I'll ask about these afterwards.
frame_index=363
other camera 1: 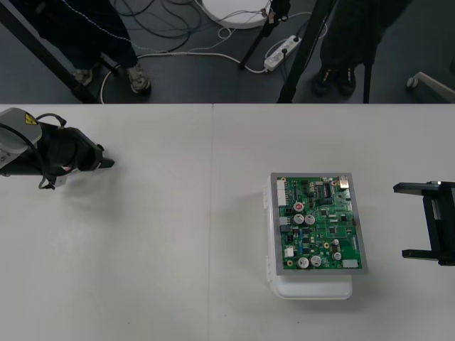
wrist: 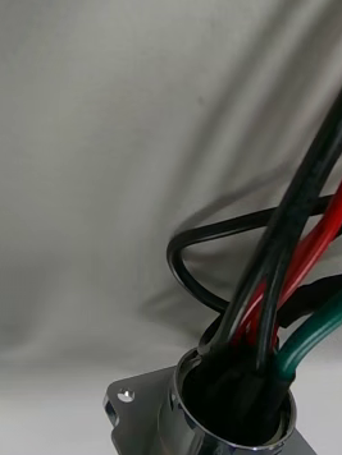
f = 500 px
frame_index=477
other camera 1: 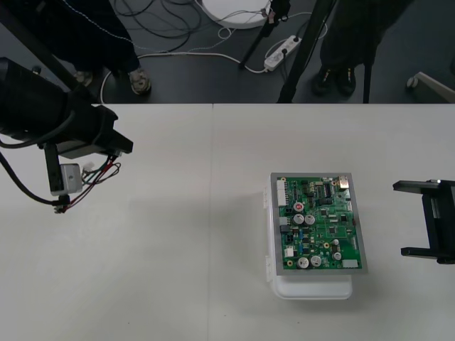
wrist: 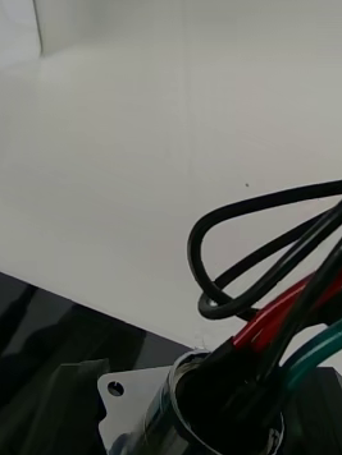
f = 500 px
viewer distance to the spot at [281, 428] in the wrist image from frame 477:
10 centimeters
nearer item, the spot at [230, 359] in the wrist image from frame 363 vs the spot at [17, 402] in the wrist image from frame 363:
The spot at [230, 359] in the wrist image from frame 363
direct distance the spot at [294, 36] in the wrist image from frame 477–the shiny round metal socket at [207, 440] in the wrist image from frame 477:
24 centimeters
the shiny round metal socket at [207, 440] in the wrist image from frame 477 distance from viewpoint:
10 centimeters
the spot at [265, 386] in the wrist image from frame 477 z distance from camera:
9 centimeters
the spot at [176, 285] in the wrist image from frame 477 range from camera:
42 centimeters
